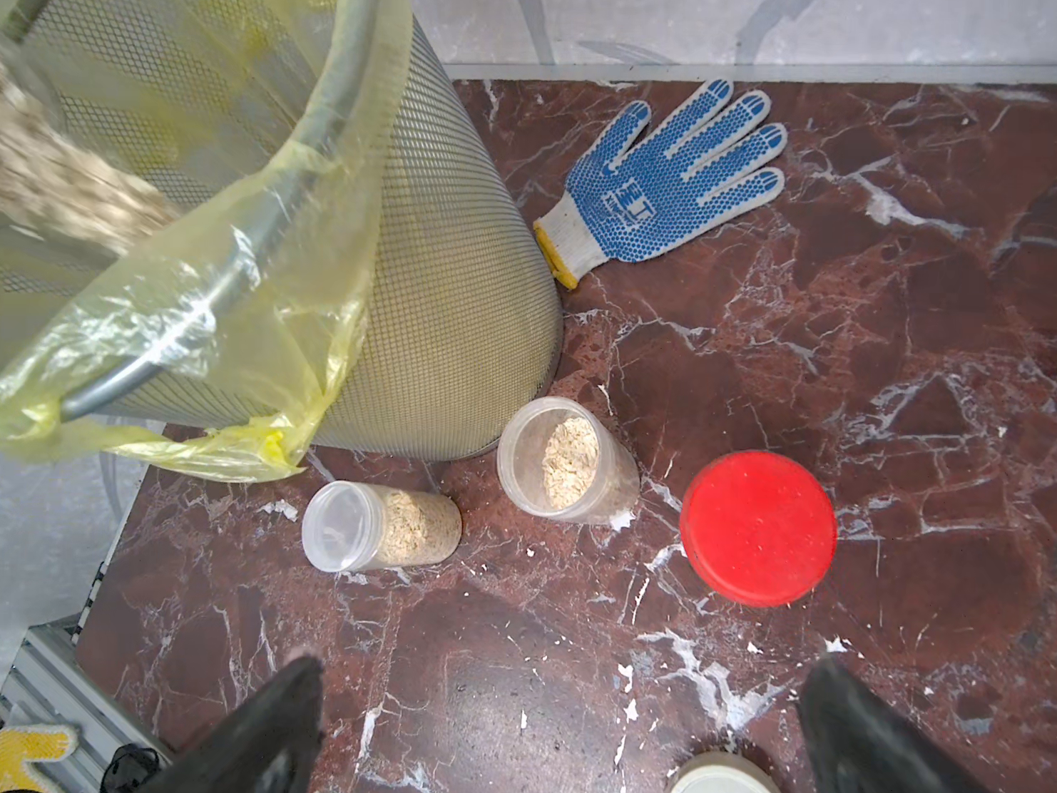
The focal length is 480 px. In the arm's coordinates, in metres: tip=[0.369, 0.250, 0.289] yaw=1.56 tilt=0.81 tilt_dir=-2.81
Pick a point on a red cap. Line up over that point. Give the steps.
Red cap: pixel (757, 518)
Spot straight below the gripper: (690, 591)
Error right in the picture ≈ 0.045 m
Error up in the picture ≈ 0.037 m
Picture right, in the arm's axes = (cos(yaw), sin(yaw)) = (cos(1.56), sin(1.56)) = (0.011, 1.000)
Picture up, in the arm's axes = (-sin(yaw), cos(yaw)) = (-1.000, 0.011)
Move = error right × picture right + error up × picture up = 0.045 × (0.011, 1.000) + 0.037 × (-1.000, 0.011) = (-0.037, 0.045) m
New position = tip + move = (0.369, 0.250) + (-0.037, 0.045) = (0.332, 0.295) m
Length of the move = √((-0.037)² + 0.045²) = 0.058 m
Lined up before moving (within 0.02 m)? 0.058 ≥ 0.02, so no
